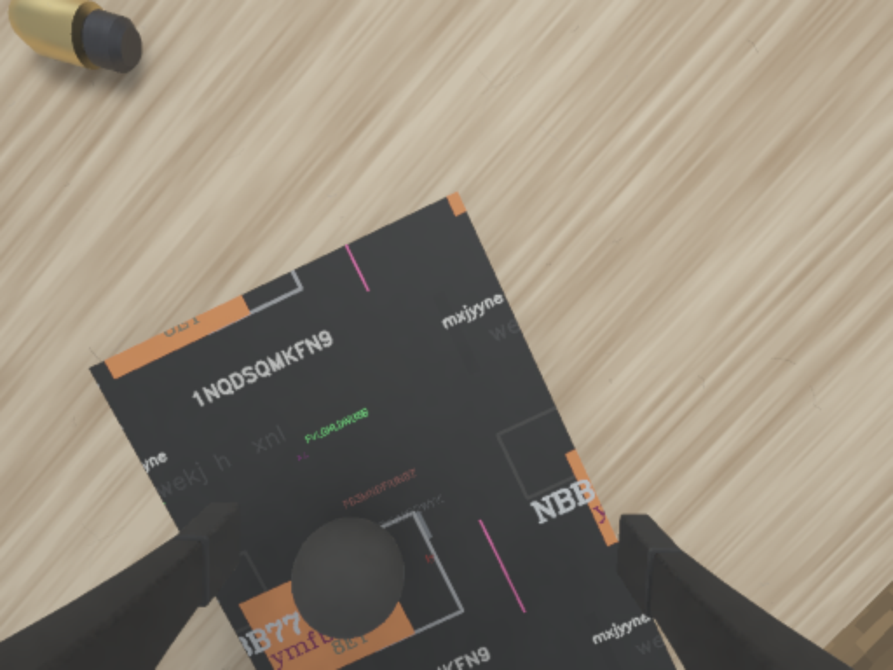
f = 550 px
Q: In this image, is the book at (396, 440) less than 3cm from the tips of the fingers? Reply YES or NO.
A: NO
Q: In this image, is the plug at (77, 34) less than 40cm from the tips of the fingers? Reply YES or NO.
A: YES
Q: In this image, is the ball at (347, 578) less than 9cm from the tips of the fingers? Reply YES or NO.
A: YES
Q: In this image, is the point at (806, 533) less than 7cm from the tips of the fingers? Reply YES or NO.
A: NO
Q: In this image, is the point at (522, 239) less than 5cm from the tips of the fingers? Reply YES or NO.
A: NO
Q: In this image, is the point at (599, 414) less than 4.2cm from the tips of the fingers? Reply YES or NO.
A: NO
